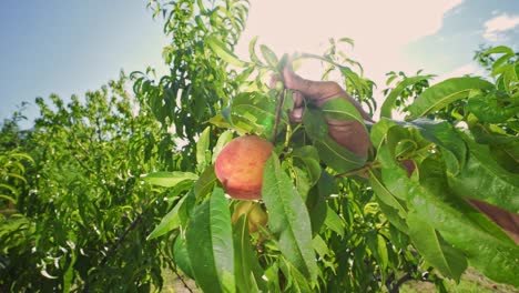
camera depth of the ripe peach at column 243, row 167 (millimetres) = 462
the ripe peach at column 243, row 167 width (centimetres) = 7.9
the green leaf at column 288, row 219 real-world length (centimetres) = 11.6
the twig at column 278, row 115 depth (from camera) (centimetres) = 41.2
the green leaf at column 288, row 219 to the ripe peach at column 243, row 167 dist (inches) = 5.2
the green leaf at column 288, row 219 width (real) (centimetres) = 3.7
